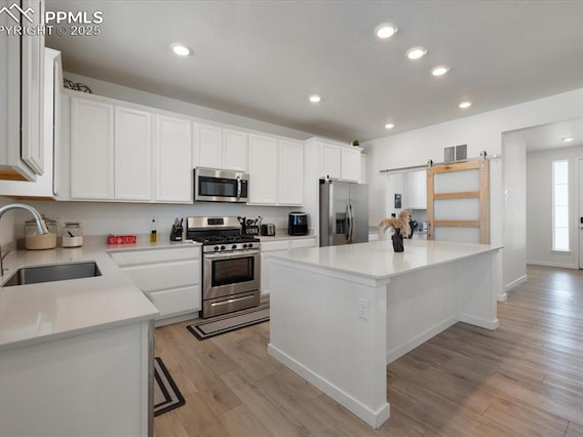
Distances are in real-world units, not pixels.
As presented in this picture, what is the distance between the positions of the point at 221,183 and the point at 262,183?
2.18 feet

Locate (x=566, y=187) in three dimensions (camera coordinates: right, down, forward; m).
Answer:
(6.10, -0.70, 5.98)

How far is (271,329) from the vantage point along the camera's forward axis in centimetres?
251

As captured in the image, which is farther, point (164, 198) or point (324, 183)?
point (324, 183)

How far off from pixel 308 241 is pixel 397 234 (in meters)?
1.96

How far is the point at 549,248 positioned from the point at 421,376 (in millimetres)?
6410

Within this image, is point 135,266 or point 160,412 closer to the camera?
point 160,412

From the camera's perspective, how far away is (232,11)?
2146 millimetres

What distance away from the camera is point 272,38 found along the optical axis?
2454 mm

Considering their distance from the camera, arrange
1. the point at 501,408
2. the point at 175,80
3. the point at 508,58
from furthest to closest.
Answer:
1. the point at 175,80
2. the point at 508,58
3. the point at 501,408

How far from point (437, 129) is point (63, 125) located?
511 centimetres

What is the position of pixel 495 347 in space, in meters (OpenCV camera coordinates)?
(1.91, 1.21, 2.55)

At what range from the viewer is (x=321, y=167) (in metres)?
4.64

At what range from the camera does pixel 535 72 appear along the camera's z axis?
2905 mm

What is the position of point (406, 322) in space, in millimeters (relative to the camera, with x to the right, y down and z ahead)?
(1049, 941, 2495)

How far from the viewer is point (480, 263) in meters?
2.98

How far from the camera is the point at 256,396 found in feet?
6.37

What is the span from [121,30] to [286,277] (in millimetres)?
2466

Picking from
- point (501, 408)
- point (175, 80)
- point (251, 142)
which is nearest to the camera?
point (501, 408)

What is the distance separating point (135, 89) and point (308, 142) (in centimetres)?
249

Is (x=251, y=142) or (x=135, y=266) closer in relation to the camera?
(x=135, y=266)

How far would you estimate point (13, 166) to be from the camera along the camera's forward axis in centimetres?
88

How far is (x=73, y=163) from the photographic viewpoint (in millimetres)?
2918
